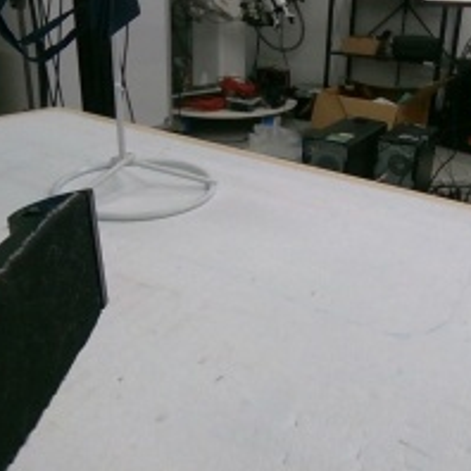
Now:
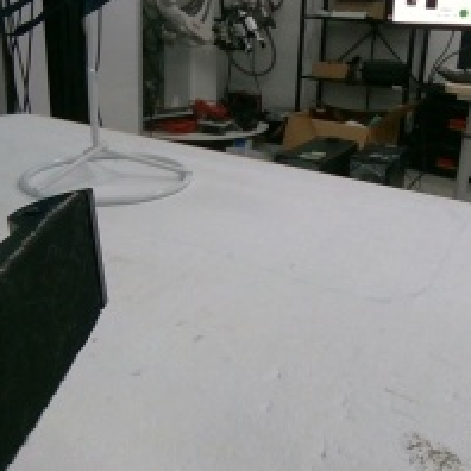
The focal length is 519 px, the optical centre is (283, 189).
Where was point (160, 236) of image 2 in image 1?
[184, 258]
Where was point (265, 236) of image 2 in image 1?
[287, 258]
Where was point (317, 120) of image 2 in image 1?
[346, 97]
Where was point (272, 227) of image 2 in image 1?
[294, 246]
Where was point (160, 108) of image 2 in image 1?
[189, 85]
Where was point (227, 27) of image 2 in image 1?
[255, 2]
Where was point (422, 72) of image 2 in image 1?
[455, 47]
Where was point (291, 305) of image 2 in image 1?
[310, 341]
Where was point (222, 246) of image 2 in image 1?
[244, 269]
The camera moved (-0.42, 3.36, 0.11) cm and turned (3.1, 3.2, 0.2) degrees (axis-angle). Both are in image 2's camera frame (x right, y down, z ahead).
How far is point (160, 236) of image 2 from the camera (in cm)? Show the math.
In image 1: (184, 258)
Lens distortion: small
Without the rotation = (184, 258) rotated by (-3.1, -3.2, -0.2) degrees = (153, 288)
Disparity in y = 288 − 236 = 52 px
Pixels from centre = 288 − 189 = 99 px
Depth = (focal length × move down − pixels from centre × move ahead) / disparity = (519 × 3.36 − 99 × 0.11) / 52 = (1743.84 − 10.89) / 52 = 1732.95 / 52 = 33.3 cm
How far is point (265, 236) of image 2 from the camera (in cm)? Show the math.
In image 1: (287, 258)
Lens distortion: small
Without the rotation = (287, 258) rotated by (-3.1, -3.2, -0.2) degrees = (258, 287)
Disparity in y = 287 − 236 = 51 px
Pixels from centre = 287 − 189 = 98 px
Depth = (focal length × move down − pixels from centre × move ahead) / disparity = (519 × 3.36 − 98 × 0.11) / 51 = (1743.84 − 10.78) / 51 = 1733.06 / 51 = 34.0 cm
